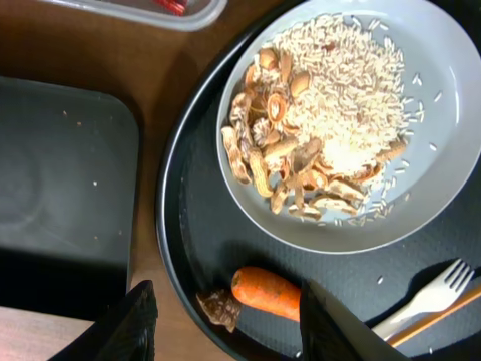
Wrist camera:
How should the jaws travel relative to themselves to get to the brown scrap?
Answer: That's 0.3 inches left, 6.0 inches down and 5.3 inches forward.
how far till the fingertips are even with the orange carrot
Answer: Roughly 5.3 inches.
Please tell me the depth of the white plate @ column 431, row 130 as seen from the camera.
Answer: Estimated at 9.4 inches.
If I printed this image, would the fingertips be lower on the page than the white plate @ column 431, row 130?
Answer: Yep.
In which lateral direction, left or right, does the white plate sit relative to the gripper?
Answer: Going by the photo, right.
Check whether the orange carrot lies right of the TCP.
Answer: Yep
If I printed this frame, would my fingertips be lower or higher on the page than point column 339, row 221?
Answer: In the frame, the fingertips appear lower than point column 339, row 221.
